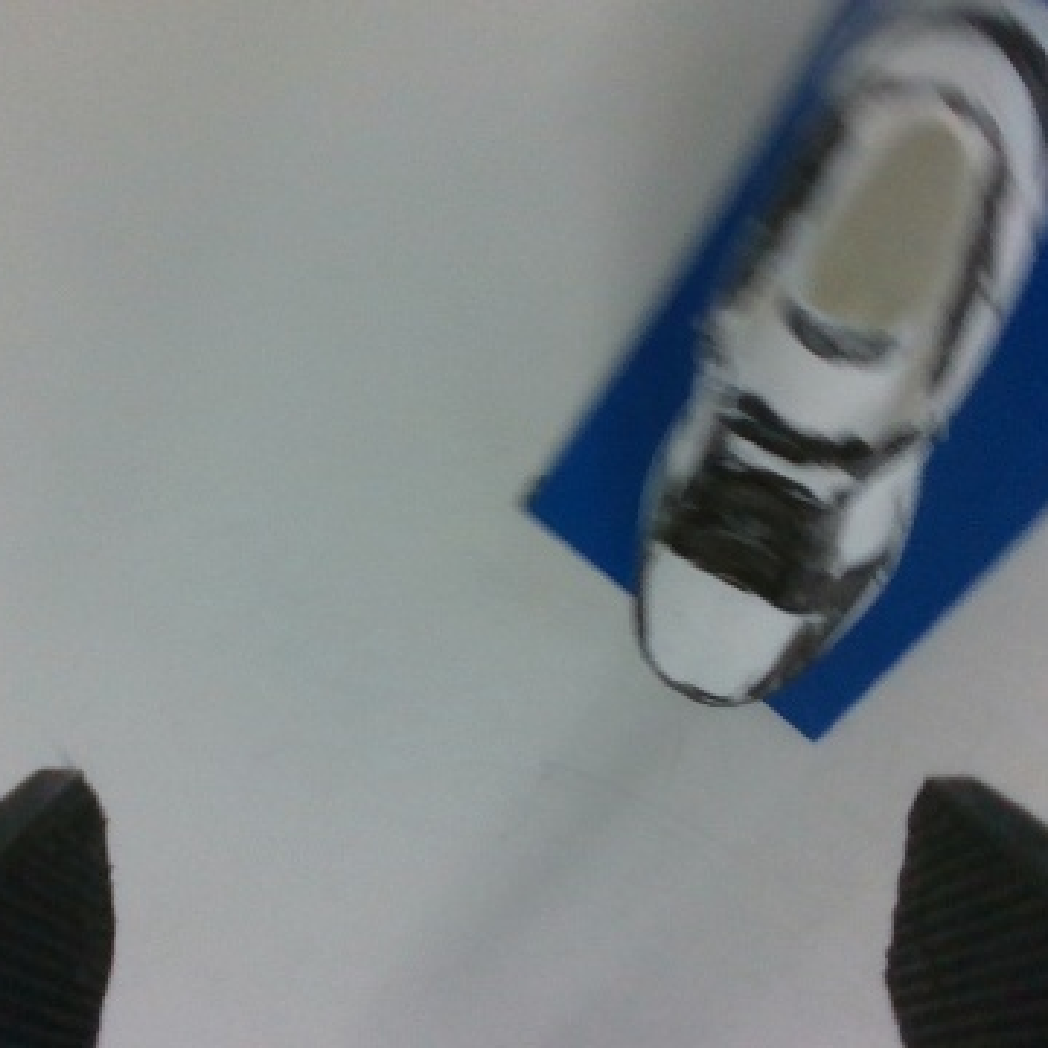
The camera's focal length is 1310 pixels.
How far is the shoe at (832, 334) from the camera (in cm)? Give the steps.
Physical size ≈ 5.1 cm
Edges: (727, 286), (965, 394)
Apparent size = √((965 − 727)² + (394 − 286)²) = 261 px
Depth = focal length × physical size / apparent size = 1310 × 5.1 / 261 = 25.6 cm
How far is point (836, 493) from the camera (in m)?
0.255
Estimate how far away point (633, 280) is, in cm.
32.9
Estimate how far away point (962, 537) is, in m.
0.312
